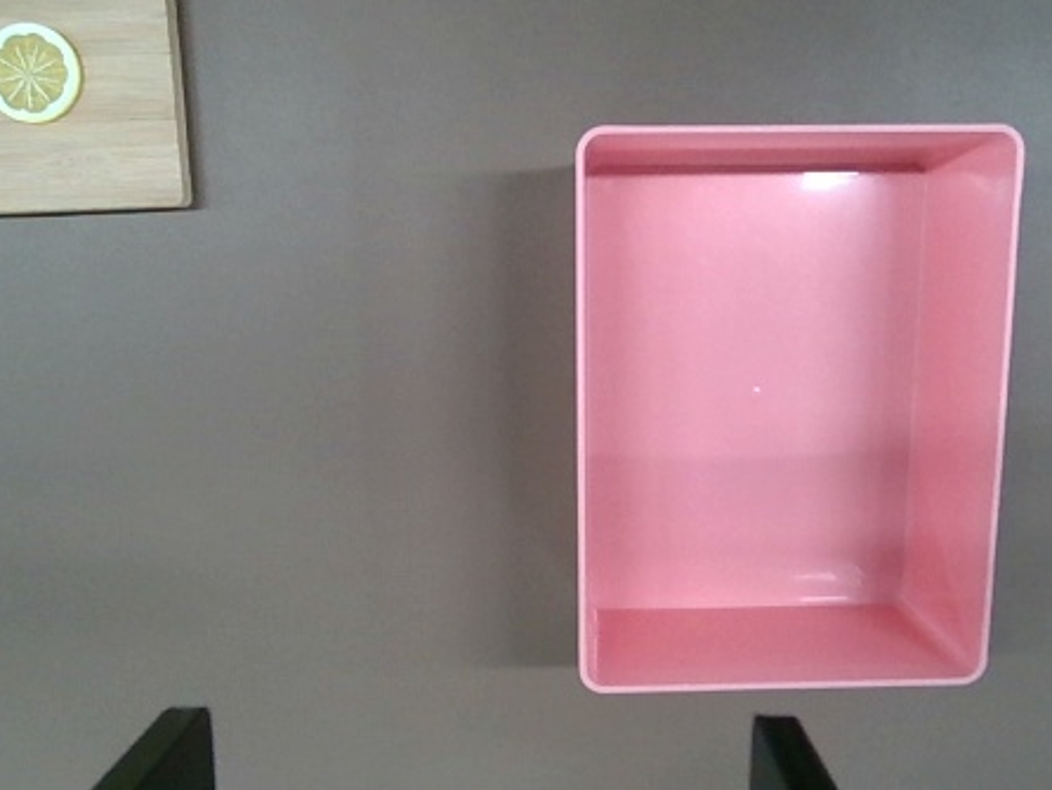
The real-world width of the salmon-pink bin is close to 25.7 cm.
